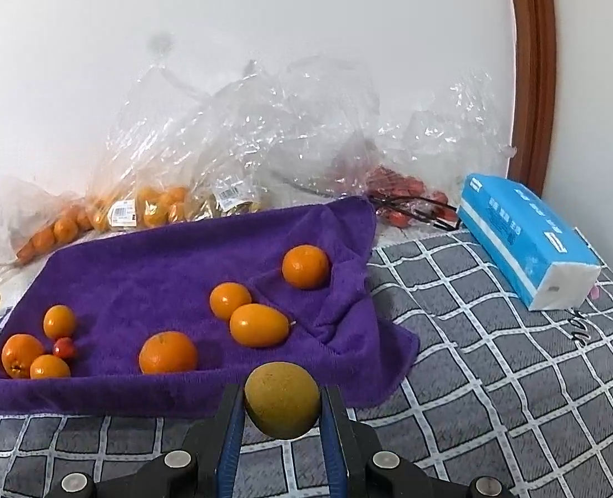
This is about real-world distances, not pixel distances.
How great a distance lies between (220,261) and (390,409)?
0.718 feet

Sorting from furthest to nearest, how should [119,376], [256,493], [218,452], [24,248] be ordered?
1. [24,248]
2. [119,376]
3. [256,493]
4. [218,452]

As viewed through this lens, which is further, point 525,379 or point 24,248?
point 24,248

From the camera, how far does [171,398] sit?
186 millimetres

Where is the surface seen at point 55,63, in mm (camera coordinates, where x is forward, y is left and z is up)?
(377, 380, 320)

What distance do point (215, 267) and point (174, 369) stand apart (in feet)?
0.463

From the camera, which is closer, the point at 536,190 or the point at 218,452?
the point at 218,452

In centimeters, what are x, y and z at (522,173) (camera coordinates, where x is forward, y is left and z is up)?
(51.9, -38.4, 15.0)

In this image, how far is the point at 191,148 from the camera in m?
0.432

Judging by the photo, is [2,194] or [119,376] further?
[2,194]

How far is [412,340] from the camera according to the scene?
0.232m

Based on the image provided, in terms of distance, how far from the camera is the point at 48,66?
376 millimetres

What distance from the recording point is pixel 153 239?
35.0 cm

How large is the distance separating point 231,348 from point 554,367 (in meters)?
0.246

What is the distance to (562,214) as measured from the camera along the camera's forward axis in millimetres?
460

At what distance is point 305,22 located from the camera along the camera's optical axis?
1.366ft

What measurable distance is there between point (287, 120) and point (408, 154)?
175 millimetres

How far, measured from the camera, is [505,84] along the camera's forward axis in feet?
1.547

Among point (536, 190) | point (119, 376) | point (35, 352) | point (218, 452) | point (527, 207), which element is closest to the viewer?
point (218, 452)

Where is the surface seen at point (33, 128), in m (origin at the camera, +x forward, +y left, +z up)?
(0.420, 0.450, 0.232)

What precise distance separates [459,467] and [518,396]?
6.8 cm

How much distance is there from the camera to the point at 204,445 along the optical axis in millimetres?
75

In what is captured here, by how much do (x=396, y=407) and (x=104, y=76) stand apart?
1.838 ft
